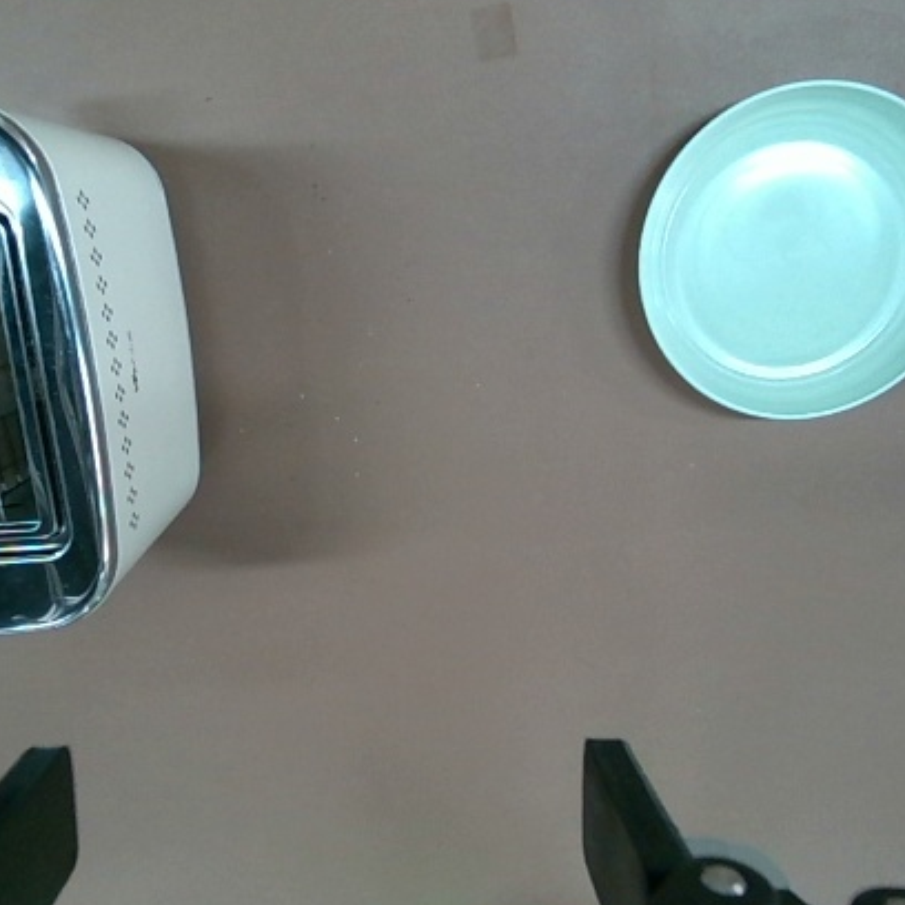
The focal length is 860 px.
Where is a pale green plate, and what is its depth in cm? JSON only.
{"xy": [808, 245], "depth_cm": 53.0}
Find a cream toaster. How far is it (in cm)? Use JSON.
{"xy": [129, 364], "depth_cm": 43.7}
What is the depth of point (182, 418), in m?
0.525
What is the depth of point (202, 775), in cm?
64.7
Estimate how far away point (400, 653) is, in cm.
61.4
